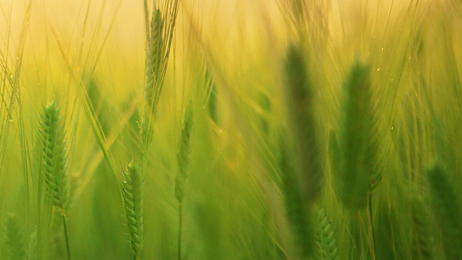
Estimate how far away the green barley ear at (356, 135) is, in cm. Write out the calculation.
Endpoints: (353, 65), (358, 210)
True span ≈ 7.2 cm
Span in the image = √((358 - 353)² + (210 - 65)²) = 145 px
Focal length ≈ 1440 px
Distance = focal length × true span / span in the image = 1440 × 7.2 / 145 = 71.5 cm
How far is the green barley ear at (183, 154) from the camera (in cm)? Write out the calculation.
Endpoints: (189, 102), (178, 203)
True span ≈ 5.4 cm
Span in the image = √((189 - 178)² + (203 - 102)²) = 102 px
Distance = focal length × true span / span in the image = 1440 × 5.4 / 102 = 76.2 cm
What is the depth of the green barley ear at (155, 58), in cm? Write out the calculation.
Endpoints: (158, 9), (153, 107)
True span ≈ 5.2 cm
Span in the image = √((158 - 153)² + (107 - 9)²) = 98 px
Distance = focal length × true span / span in the image = 1440 × 5.2 / 98 = 76.4 cm
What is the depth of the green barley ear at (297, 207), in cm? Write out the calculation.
Endpoints: (283, 142), (309, 257)
True span ≈ 5.6 cm
Span in the image = √((309 - 283)² + (257 - 142)²) = 118 px
Distance = focal length × true span / span in the image = 1440 × 5.6 / 118 = 68.3 cm
